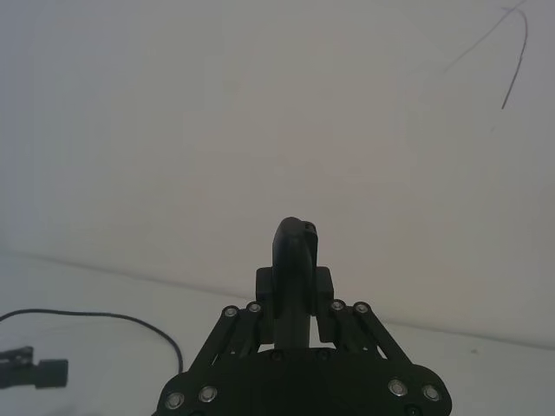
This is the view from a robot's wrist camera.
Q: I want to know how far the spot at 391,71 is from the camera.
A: about 0.369 m
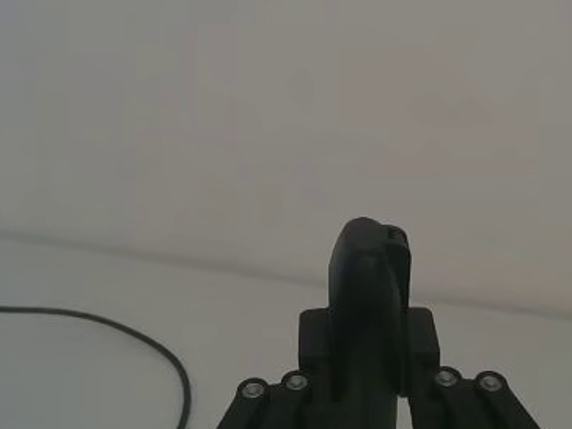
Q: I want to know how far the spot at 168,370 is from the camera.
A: about 0.400 m
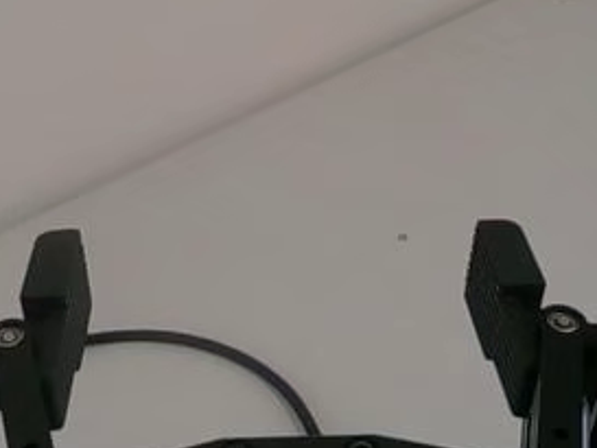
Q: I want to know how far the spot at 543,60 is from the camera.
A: about 0.489 m
